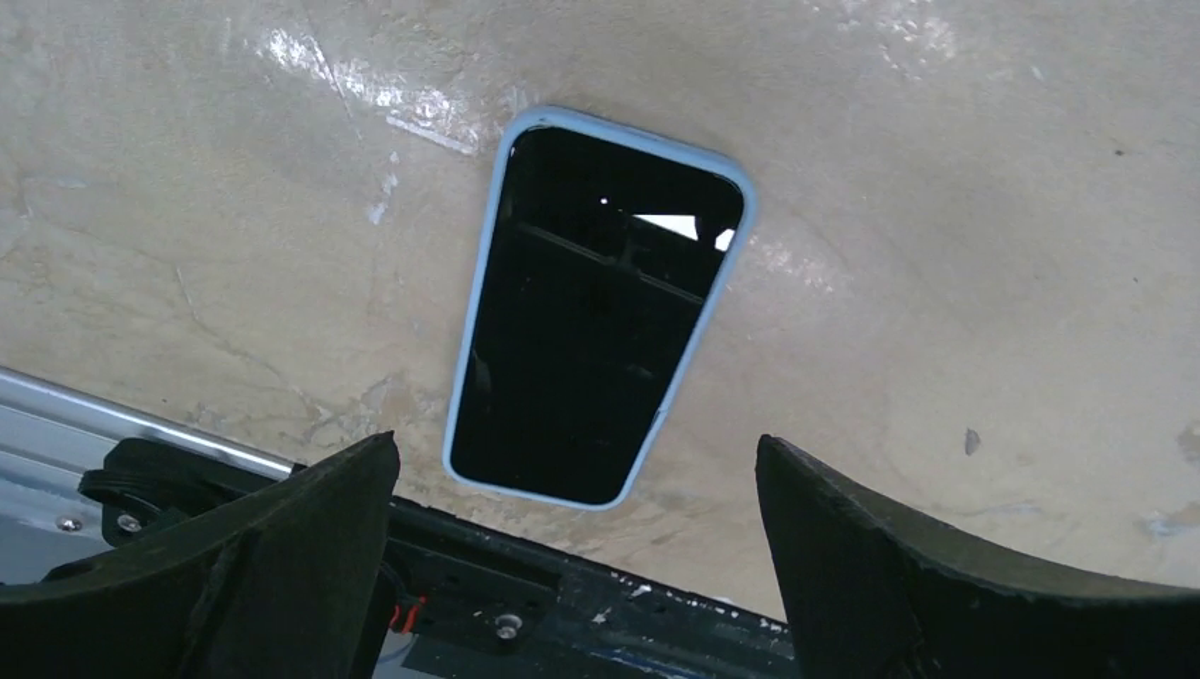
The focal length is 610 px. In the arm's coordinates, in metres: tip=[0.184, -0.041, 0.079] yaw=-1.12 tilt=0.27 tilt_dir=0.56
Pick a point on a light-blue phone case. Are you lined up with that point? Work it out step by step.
Light-blue phone case: at (544, 116)
Going straight down, the gripper lands at: (589, 321)
Offset right in the picture ≈ -0.011 m
Offset up in the picture ≈ 0.064 m
Picture right, in the arm's axes = (cos(yaw), sin(yaw)) = (cos(-1.12), sin(-1.12)) = (0.436, -0.900)
Picture up, in the arm's axes = (-sin(yaw), cos(yaw)) = (0.900, 0.436)
Move = offset right × picture right + offset up × picture up = -0.011 × (0.436, -0.900) + 0.064 × (0.900, 0.436) = (0.053, 0.038) m
New position = tip + move = (0.184, -0.041) + (0.053, 0.038) = (0.237, -0.003) m
Distance to move = √(0.053² + 0.038²) = 0.065 m
Lined up (within 0.02 m)? 0.065 ≥ 0.02, so no
